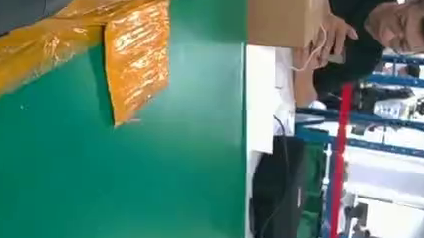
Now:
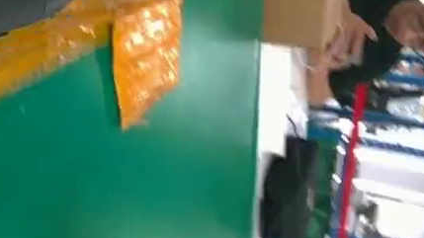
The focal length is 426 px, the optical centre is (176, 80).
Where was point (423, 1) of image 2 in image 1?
[401, 2]
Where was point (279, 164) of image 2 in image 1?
[268, 164]
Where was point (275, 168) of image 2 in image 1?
[264, 168]
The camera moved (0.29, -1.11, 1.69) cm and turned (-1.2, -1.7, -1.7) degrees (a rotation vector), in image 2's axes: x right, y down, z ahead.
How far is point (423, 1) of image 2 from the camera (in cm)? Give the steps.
Same point in image 1: (401, 2)
Lens distortion: small
Corrected for the turn = (401, 2) rotated by (1.2, 1.7, 1.7) degrees = (421, -2)
Parallax in y = -2 - 1 = -3 px, too small to triangulate
Estimated depth ≈ 126.9 cm
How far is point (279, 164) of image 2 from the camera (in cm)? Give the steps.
Same point in image 1: (268, 164)
Lens distortion: small
Corrected for the turn = (268, 164) rotated by (1.2, 1.7, 1.7) degrees = (279, 158)
Parallax in y = 158 - 164 = -6 px, too small to triangulate
Estimated depth ≈ 100.3 cm
